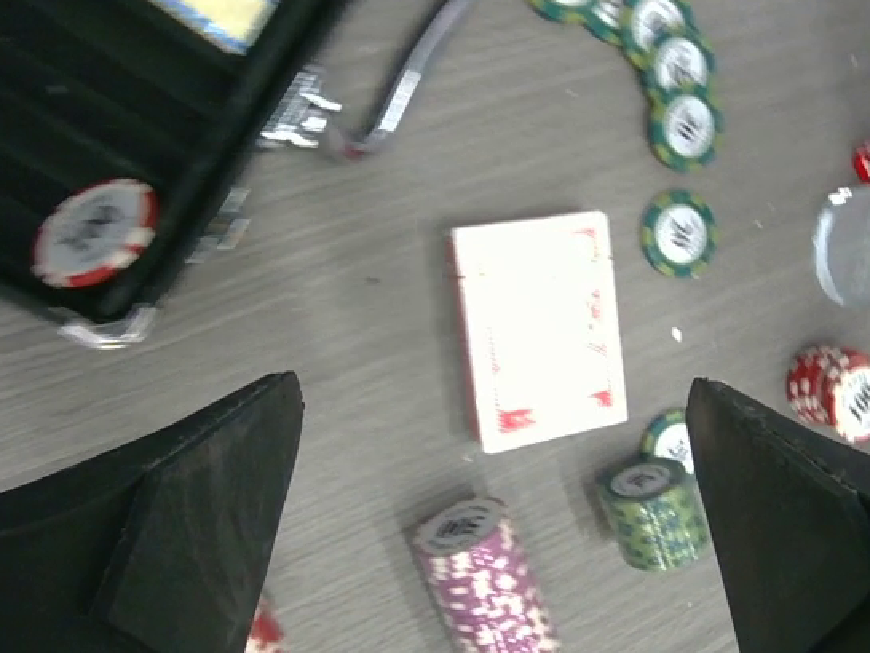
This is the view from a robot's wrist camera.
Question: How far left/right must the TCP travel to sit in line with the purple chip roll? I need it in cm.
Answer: My estimate is 0.8 centimetres to the left.

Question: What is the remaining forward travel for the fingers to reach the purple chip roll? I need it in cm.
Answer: 1.0 centimetres ahead.

